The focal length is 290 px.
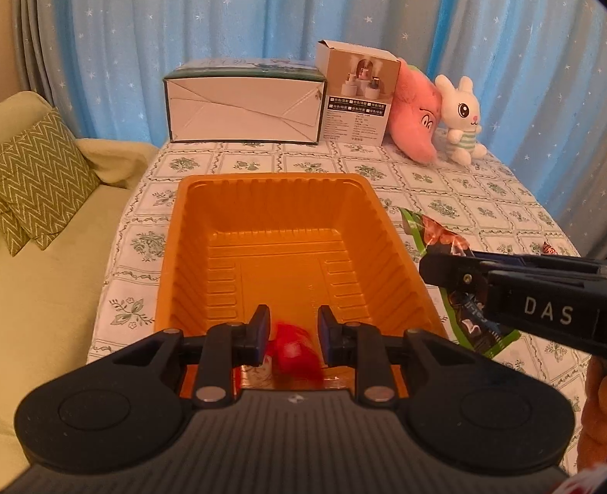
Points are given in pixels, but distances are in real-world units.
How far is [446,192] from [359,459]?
0.491 m

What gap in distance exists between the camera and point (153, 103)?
815mm

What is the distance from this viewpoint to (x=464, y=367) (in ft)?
0.214

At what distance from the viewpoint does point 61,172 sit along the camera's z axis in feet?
2.265

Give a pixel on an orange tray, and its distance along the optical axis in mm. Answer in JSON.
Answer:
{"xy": [284, 214], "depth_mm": 332}

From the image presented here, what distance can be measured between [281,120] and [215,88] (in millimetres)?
128

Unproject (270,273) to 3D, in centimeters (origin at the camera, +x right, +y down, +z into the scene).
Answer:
(-3.5, 2.8, 30.0)

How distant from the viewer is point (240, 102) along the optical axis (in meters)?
0.430

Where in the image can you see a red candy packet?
(293,351)

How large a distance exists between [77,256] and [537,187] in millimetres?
1549

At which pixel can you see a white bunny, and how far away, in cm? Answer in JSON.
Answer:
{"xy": [461, 117], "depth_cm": 47.2}

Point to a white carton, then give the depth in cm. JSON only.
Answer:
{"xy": [243, 106], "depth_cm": 43.6}

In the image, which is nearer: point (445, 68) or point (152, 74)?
point (445, 68)

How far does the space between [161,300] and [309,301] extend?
14.4 centimetres

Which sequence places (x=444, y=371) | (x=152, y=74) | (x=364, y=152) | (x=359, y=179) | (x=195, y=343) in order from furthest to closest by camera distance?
(x=152, y=74) → (x=364, y=152) → (x=359, y=179) → (x=195, y=343) → (x=444, y=371)

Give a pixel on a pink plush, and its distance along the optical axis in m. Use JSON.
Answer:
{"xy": [416, 117], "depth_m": 0.494}

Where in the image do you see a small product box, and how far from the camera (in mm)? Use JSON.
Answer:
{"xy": [357, 102], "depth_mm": 470}

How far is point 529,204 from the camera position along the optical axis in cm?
48.2

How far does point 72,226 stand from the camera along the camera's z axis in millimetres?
724

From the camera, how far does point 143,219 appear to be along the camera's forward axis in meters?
0.324

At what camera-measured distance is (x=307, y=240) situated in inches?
13.32

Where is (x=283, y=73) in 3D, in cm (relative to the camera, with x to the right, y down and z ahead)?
(-3.2, -28.8, 41.6)

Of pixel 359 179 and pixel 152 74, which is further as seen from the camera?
pixel 152 74
